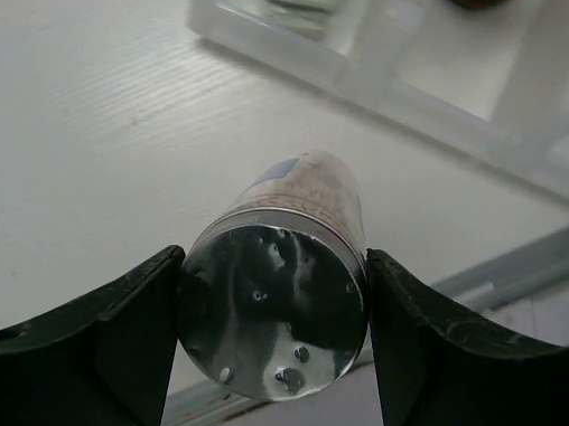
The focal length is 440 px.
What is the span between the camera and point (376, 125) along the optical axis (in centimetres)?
32.9

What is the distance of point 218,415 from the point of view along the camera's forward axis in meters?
0.350

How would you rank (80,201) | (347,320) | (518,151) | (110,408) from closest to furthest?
(110,408)
(347,320)
(518,151)
(80,201)

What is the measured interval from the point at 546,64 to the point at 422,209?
129 mm

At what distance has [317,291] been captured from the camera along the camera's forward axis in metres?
0.117

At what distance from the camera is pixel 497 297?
1.162 ft

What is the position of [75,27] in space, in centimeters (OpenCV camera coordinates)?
(-14.5, -13.0, 30.5)

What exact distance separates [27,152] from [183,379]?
0.669 feet

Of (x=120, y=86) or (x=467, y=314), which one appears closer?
(x=467, y=314)

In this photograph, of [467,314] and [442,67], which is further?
[442,67]

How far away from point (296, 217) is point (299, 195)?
0.028 meters

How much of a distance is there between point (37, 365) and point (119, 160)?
27.5cm

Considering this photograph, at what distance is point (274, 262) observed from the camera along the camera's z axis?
4.58 inches

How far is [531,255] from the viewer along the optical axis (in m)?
0.352

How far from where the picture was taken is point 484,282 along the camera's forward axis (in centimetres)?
35.2

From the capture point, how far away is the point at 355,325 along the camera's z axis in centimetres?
11.8

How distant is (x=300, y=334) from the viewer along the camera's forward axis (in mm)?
119

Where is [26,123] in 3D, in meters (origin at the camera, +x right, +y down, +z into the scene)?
(-0.182, -0.063, 0.310)

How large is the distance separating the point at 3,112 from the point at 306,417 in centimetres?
32.2

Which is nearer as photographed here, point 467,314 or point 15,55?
point 467,314

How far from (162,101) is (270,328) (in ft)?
0.789

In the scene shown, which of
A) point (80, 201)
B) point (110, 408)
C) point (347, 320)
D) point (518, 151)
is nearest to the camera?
point (110, 408)

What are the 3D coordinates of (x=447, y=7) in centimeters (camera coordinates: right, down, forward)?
(12.1, -15.3, 32.0)
